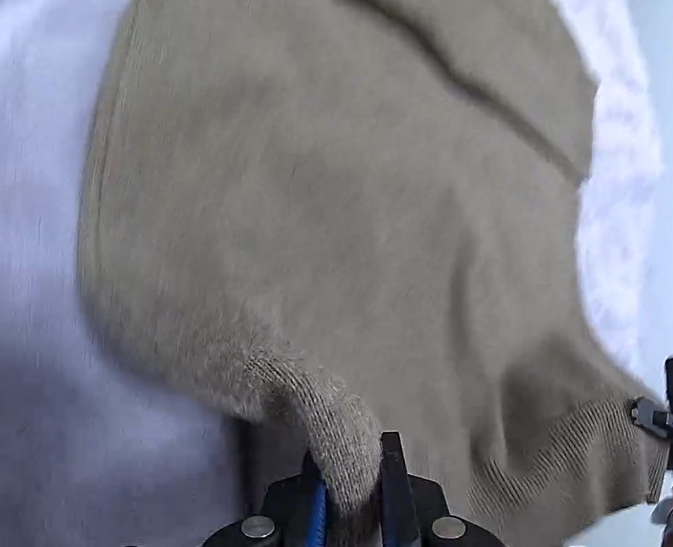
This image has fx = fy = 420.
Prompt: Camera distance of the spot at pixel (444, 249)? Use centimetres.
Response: The camera is 23.2 cm from the spot at pixel (444, 249).

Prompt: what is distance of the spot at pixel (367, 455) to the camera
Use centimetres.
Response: Estimated at 9.5 cm.

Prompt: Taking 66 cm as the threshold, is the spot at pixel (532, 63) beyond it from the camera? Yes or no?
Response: No

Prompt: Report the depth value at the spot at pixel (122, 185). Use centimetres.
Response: It's roughly 14.4 cm from the lens.

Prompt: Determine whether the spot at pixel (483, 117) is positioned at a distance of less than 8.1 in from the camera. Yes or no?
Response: No

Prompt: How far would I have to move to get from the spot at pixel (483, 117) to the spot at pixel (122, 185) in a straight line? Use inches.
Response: Estimated: 9.8 in.

